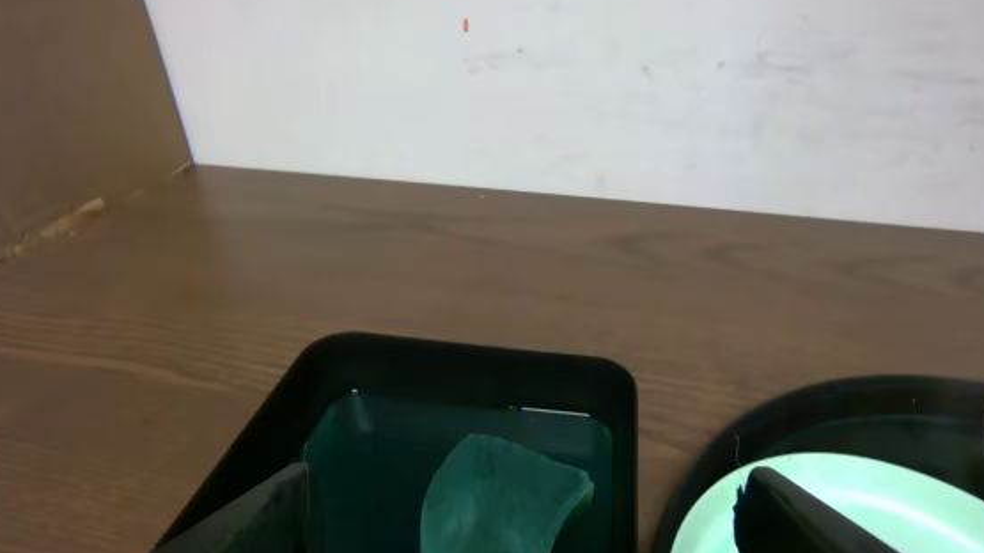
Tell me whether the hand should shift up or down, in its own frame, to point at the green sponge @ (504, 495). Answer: down
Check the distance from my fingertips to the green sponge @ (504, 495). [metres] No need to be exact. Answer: 0.17 metres
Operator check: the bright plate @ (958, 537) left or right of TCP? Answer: right
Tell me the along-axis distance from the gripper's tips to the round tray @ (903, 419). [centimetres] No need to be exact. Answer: 20 centimetres
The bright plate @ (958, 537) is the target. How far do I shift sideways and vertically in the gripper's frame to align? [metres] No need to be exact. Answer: 0.20 metres to the right, then 0.14 metres down
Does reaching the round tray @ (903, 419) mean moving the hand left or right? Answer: right
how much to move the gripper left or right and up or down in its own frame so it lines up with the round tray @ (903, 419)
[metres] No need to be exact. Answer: 0.22 metres to the right, then 0.14 metres down
